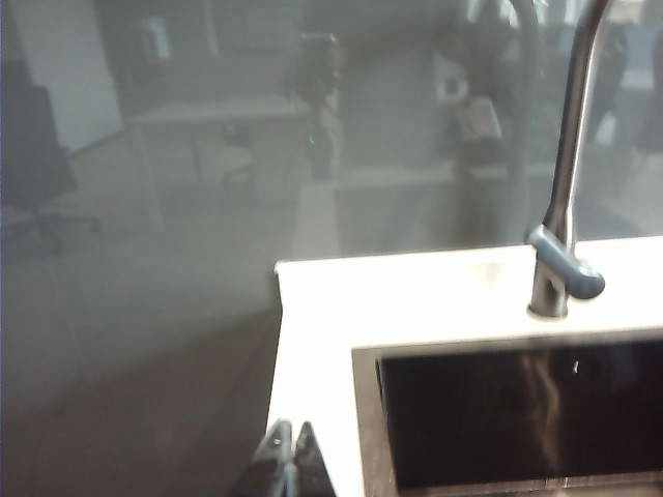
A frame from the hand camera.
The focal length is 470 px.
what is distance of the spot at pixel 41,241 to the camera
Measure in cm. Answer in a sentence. The camera sees the spot at pixel 41,241 at a depth of 59.9 cm.
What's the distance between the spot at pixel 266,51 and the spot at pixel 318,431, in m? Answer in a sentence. Measured point to point, the spot at pixel 266,51 and the spot at pixel 318,431 are 0.400 m apart.
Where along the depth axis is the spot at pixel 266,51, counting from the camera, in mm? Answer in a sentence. The camera is separated from the spot at pixel 266,51 by 522 mm.
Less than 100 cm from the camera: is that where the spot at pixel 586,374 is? yes
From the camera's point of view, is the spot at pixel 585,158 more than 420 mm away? yes
